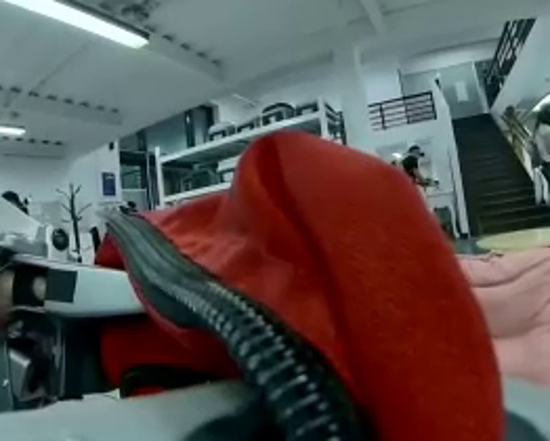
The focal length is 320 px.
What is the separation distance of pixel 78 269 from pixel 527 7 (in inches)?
142.65

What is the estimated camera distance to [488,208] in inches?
160.49

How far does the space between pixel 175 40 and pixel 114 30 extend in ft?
3.10

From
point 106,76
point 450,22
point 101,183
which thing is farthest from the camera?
point 101,183

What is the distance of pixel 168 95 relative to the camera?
4179 mm

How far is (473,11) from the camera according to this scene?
7.371ft

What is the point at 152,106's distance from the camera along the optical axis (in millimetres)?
4383

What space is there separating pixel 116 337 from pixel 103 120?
200.72 inches

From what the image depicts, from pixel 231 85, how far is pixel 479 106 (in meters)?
4.23

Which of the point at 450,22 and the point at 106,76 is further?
the point at 106,76

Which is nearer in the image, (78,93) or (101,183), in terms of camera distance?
(78,93)

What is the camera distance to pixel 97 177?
20.818 feet

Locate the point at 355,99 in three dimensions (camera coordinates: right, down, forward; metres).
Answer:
(0.758, -1.197, 2.928)

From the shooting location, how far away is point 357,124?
2.95 meters

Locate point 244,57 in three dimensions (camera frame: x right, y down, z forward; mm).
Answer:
(-419, -1857, 3496)

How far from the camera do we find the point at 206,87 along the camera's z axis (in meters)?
3.83

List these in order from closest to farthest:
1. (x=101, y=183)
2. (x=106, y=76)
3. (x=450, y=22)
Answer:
1. (x=450, y=22)
2. (x=106, y=76)
3. (x=101, y=183)

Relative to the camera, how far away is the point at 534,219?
359.9 centimetres

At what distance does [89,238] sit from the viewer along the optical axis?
5965 mm

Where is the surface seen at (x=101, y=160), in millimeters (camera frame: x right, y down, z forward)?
(-3553, -1146, 6390)

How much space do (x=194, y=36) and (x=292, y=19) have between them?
3.261 ft

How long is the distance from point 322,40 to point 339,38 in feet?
0.61

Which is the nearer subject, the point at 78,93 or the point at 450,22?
the point at 450,22
